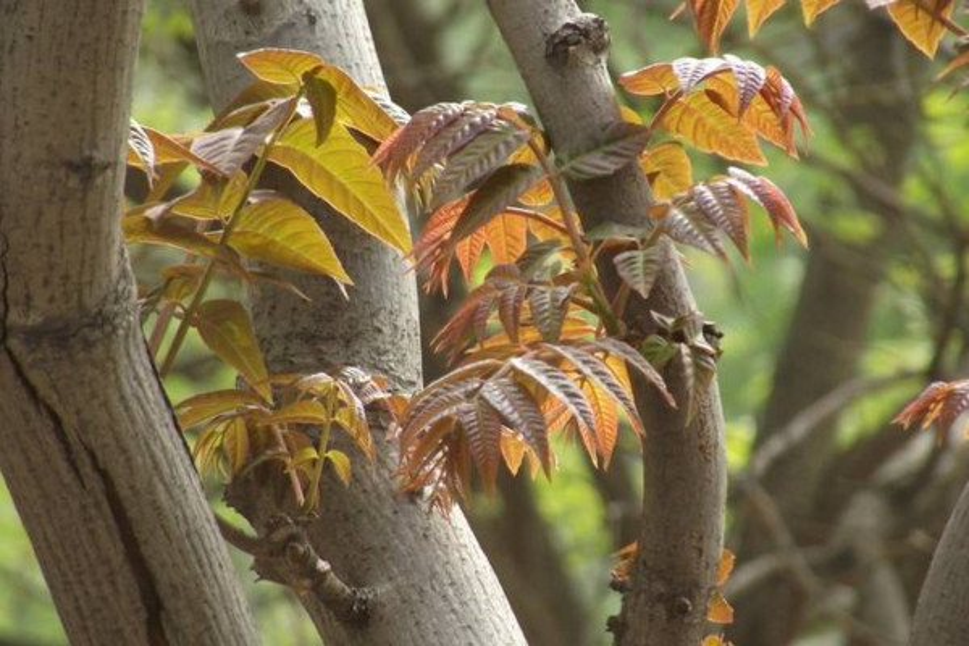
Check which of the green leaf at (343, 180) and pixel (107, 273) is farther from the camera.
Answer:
The green leaf at (343, 180) is farther.
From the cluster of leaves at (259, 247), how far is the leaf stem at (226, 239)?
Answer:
~0.7 inches
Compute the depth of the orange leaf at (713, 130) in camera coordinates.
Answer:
About 40.3 inches.
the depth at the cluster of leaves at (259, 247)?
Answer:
Close to 39.4 inches.
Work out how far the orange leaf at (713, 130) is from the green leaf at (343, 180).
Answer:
They're about 6.7 inches apart.
